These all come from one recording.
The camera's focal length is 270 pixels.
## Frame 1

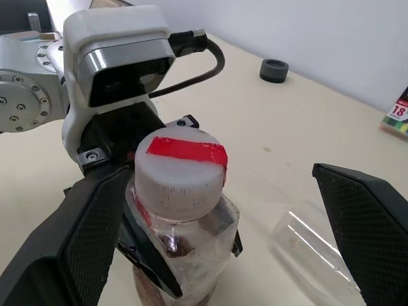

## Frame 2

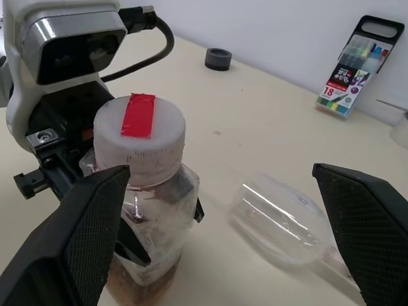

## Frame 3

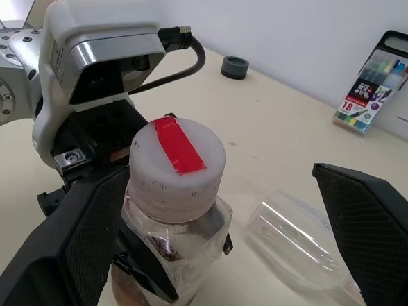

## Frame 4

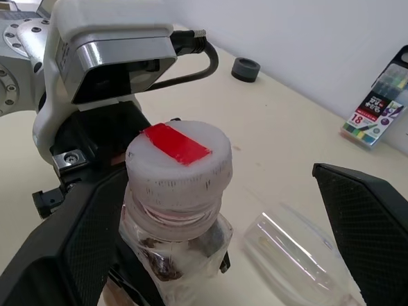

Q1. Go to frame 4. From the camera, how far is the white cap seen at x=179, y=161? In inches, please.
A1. Roughly 3.8 inches from the viewpoint.

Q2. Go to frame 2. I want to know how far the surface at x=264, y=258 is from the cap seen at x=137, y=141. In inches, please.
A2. Roughly 7.8 inches.

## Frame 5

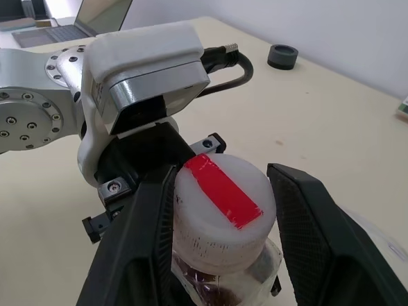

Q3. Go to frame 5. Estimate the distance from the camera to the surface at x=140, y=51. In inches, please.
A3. Roughly 3.8 inches from the viewpoint.

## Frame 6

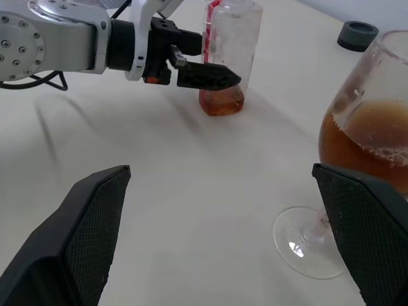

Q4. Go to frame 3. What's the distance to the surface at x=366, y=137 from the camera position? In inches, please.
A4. It's 21.8 inches away.

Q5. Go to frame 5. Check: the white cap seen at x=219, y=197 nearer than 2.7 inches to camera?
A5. Nope

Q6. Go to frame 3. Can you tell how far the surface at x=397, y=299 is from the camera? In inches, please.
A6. I'd say 2.5 inches.

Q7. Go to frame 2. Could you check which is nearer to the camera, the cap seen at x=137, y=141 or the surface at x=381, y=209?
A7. The surface at x=381, y=209 is in front.

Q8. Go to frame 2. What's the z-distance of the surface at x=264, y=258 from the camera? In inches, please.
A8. Depth: 10.2 inches.

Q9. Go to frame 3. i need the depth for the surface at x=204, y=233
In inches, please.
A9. The depth is 4.8 inches.

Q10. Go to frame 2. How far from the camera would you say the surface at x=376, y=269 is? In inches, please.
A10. Depth: 2.8 inches.

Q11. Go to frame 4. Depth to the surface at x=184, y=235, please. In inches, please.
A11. It's 4.4 inches away.

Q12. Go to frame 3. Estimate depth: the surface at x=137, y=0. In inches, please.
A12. Roughly 4.5 inches from the viewpoint.

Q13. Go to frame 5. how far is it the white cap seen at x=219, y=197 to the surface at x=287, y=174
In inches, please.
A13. 0.9 inches or so.

